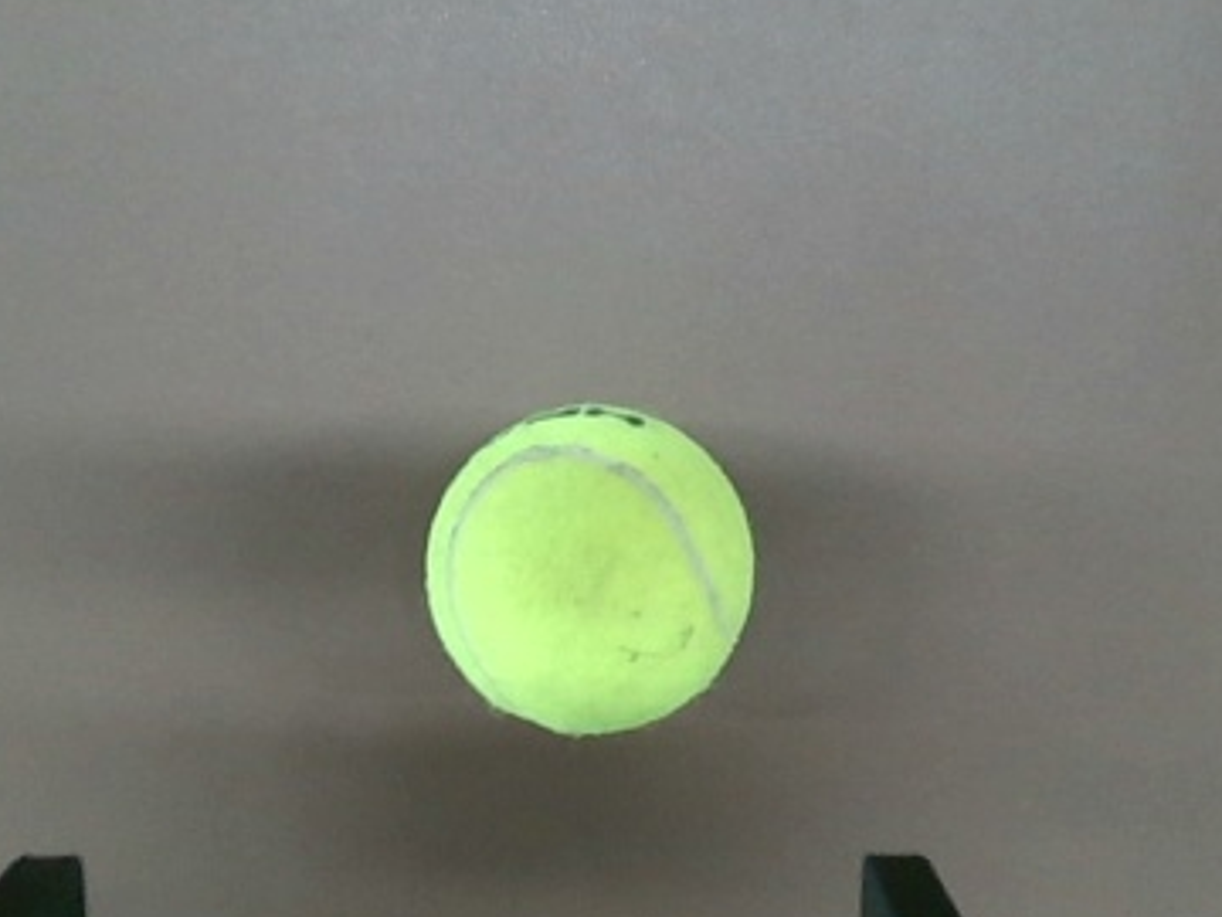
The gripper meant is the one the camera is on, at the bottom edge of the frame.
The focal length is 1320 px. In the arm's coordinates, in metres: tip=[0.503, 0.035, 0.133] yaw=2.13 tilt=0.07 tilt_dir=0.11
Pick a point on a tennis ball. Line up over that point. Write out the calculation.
Tennis ball: at (592, 545)
Spot straight below the gripper: (518, 647)
Offset right in the picture ≈ 0.014 m
Offset up in the picture ≈ 0.021 m
Picture right, in the arm's axes = (cos(yaw), sin(yaw)) = (cos(2.13), sin(2.13)) = (-0.531, 0.848)
Picture up, in the arm's axes = (-sin(yaw), cos(yaw)) = (-0.848, -0.531)
Move = offset right × picture right + offset up × picture up = 0.014 × (-0.531, 0.848) + 0.021 × (-0.848, -0.531) = (-0.025, 0.001) m
Target = tip + move = (0.503, 0.035) + (-0.025, 0.001) = (0.478, 0.036) m
Length of the move = √((-0.025)² + 0.001²) = 0.025 m
Lined up before the move (within 0.02 m)? 0.025 ≥ 0.02, so no
